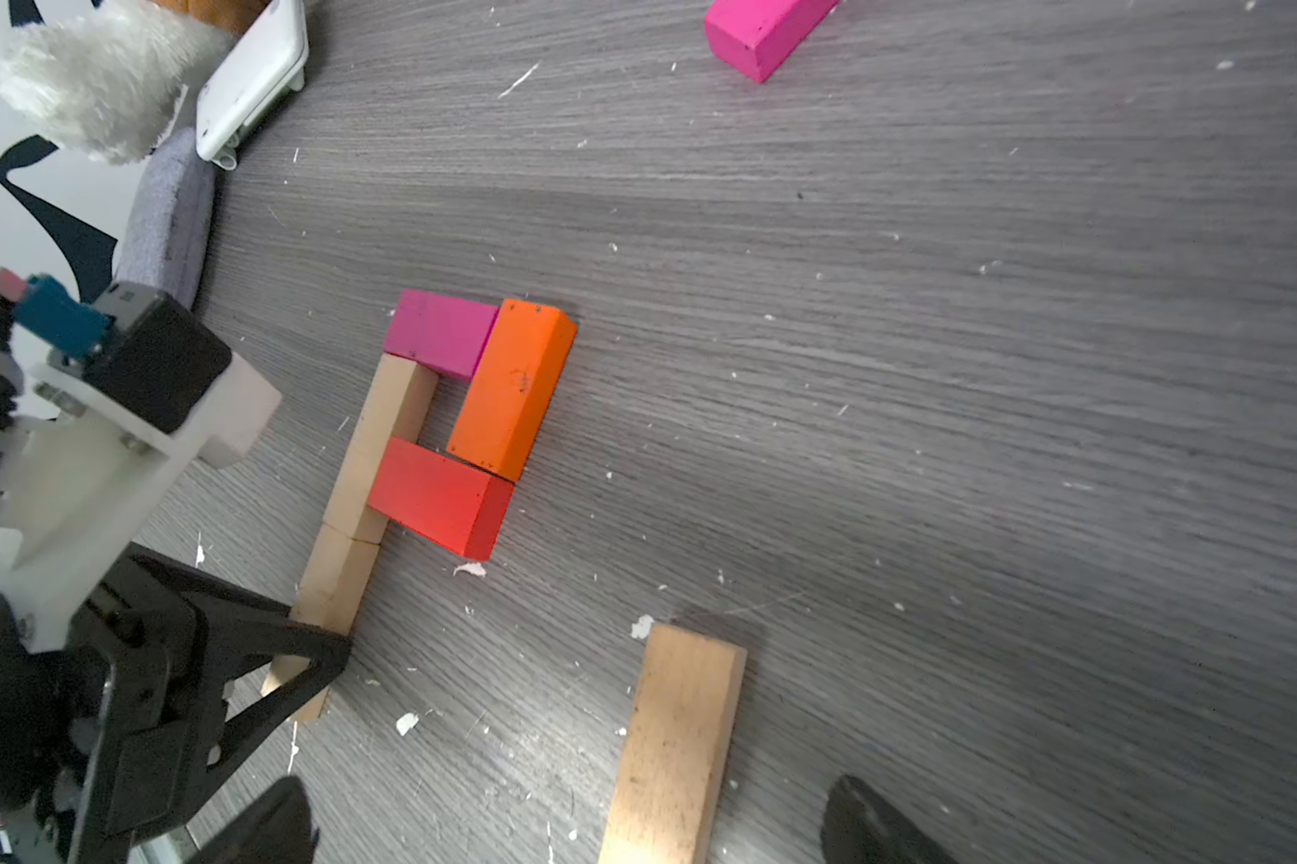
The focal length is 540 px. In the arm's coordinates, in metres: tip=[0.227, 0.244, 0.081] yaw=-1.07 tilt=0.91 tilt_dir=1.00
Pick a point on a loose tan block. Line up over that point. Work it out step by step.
Loose tan block: at (669, 793)
Spot straight below the gripper: (691, 761)
Gap right in the image ≈ -0.007 m
Gap up in the image ≈ -0.008 m
Image right, in the arm's axes = (cos(yaw), sin(yaw)) = (cos(-1.07), sin(-1.07)) = (0.480, -0.877)
Image up, in the arm's axes = (-sin(yaw), cos(yaw)) = (0.877, 0.480)
Move = gap right × image right + gap up × image up = -0.007 × (0.480, -0.877) + (-0.008) × (0.877, 0.480) = (-0.010, 0.002) m
New position = tip + move = (0.227, 0.244) + (-0.010, 0.002) = (0.217, 0.246) m
Length of the move = √((-0.010)² + 0.002²) = 0.010 m
Lined up to begin with (within 0.02 m)? 0.010 < 0.02, so yes
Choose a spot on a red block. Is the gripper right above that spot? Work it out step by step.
Red block: at (441, 498)
Spot straight below the gripper: (691, 761)
Gap right in the image ≈ -0.093 m
Gap up in the image ≈ 0.078 m
Image right, in the arm's axes = (cos(yaw), sin(yaw)) = (cos(-1.07), sin(-1.07)) = (0.480, -0.877)
Image up, in the arm's axes = (-sin(yaw), cos(yaw)) = (0.877, 0.480)
Move = gap right × image right + gap up × image up = -0.093 × (0.480, -0.877) + 0.078 × (0.877, 0.480) = (0.024, 0.119) m
New position = tip + move = (0.227, 0.244) + (0.024, 0.119) = (0.251, 0.363) m
Length of the move = √(0.024² + 0.119²) = 0.121 m
Lined up (within 0.02 m)? 0.121 ≥ 0.02, so no
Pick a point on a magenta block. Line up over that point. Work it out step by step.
Magenta block: at (441, 332)
Spot straight below the gripper: (691, 761)
Gap right in the image ≈ -0.098 m
Gap up in the image ≈ 0.145 m
Image right, in the arm's axes = (cos(yaw), sin(yaw)) = (cos(-1.07), sin(-1.07)) = (0.480, -0.877)
Image up, in the arm's axes = (-sin(yaw), cos(yaw)) = (0.877, 0.480)
Move = gap right × image right + gap up × image up = -0.098 × (0.480, -0.877) + 0.145 × (0.877, 0.480) = (0.080, 0.156) m
New position = tip + move = (0.227, 0.244) + (0.080, 0.156) = (0.307, 0.400) m
Length of the move = √(0.080² + 0.156²) = 0.175 m
Lined up to begin with (within 0.02 m)? 0.175 ≥ 0.02, so no
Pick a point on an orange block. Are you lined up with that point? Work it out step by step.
Orange block: at (511, 387)
Spot straight below the gripper: (691, 761)
Gap right in the image ≈ -0.061 m
Gap up in the image ≈ 0.112 m
Image right, in the arm's axes = (cos(yaw), sin(yaw)) = (cos(-1.07), sin(-1.07)) = (0.480, -0.877)
Image up, in the arm's axes = (-sin(yaw), cos(yaw)) = (0.877, 0.480)
Move = gap right × image right + gap up × image up = -0.061 × (0.480, -0.877) + 0.112 × (0.877, 0.480) = (0.069, 0.107) m
New position = tip + move = (0.227, 0.244) + (0.069, 0.107) = (0.296, 0.351) m
Length of the move = √(0.069² + 0.107²) = 0.127 m
Lined up (within 0.02 m)? 0.127 ≥ 0.02, so no
